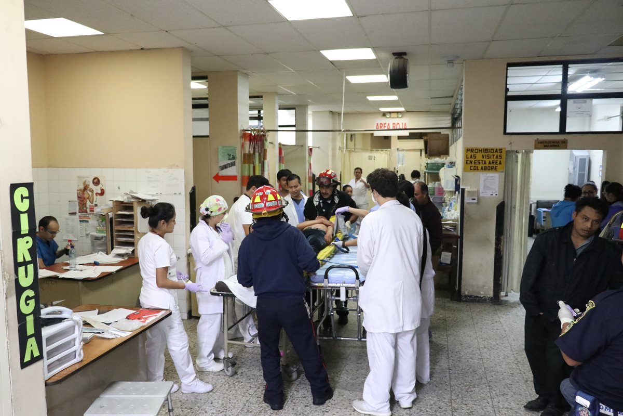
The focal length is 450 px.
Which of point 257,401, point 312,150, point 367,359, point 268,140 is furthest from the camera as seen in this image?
point 312,150

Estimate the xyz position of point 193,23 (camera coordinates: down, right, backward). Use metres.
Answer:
(-1.72, -1.10, -4.19)

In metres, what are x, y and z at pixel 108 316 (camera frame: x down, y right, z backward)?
(0.72, -1.35, -2.98)

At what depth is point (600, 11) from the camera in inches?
150

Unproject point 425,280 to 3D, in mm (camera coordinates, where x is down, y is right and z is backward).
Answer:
(569, 899, -3518)

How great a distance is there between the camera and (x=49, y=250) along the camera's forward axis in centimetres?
470

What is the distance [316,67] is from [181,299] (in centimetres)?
354

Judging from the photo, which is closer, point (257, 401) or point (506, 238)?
point (257, 401)

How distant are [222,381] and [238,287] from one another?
2.70ft

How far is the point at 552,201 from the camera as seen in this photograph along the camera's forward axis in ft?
37.3

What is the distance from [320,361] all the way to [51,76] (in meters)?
4.70

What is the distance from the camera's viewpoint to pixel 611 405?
6.16 ft

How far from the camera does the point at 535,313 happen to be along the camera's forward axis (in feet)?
10.3

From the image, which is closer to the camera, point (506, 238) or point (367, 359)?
point (367, 359)

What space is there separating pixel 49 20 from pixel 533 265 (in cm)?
466

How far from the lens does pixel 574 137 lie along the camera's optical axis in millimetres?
5285

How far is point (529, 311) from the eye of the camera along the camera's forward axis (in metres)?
3.16

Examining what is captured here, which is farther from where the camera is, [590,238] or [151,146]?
[151,146]

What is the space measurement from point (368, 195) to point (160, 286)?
28.2 feet

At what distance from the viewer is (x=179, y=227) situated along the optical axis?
5.15m

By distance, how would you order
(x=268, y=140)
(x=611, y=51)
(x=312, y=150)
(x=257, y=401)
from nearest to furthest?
(x=257, y=401), (x=611, y=51), (x=268, y=140), (x=312, y=150)

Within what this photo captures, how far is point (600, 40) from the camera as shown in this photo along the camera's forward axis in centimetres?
465

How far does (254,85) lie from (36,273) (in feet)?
19.9
